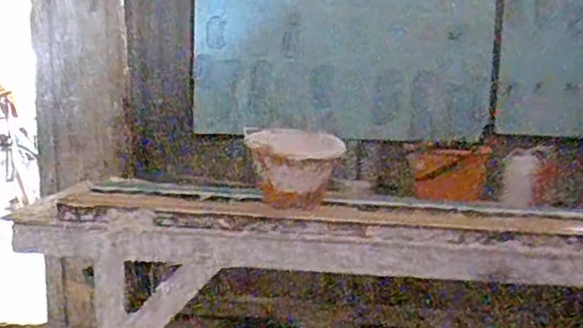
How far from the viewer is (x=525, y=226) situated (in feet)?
4.645

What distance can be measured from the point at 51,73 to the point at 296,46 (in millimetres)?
948

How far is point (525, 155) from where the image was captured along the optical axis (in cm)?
184.0

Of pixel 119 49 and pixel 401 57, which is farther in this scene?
pixel 401 57

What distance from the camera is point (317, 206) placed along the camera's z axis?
1.410 metres

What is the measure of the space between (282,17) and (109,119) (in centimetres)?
76.1

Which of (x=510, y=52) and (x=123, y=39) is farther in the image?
(x=510, y=52)

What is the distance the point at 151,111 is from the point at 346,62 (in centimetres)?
78.7

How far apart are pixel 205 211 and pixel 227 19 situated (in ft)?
3.378

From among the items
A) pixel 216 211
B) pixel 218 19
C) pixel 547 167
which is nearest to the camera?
pixel 216 211

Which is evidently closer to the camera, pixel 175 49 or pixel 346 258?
pixel 346 258

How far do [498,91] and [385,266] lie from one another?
1148 mm

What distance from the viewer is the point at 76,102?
2223mm

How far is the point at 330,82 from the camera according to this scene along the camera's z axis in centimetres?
227.2

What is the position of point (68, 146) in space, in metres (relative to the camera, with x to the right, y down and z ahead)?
(-0.884, -0.071, 2.258)

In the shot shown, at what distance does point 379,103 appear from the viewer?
2267 millimetres

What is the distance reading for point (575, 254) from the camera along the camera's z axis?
142.4 centimetres

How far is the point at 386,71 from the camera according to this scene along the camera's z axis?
2.239 m

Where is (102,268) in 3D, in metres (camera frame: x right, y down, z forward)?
(-0.463, 0.256, 1.396)

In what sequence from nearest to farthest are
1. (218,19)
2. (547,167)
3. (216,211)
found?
1. (216,211)
2. (547,167)
3. (218,19)

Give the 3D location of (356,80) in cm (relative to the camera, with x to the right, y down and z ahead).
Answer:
(26.1, -33.4, 226.8)

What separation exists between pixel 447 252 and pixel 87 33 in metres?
1.383

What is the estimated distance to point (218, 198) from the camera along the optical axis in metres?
1.482
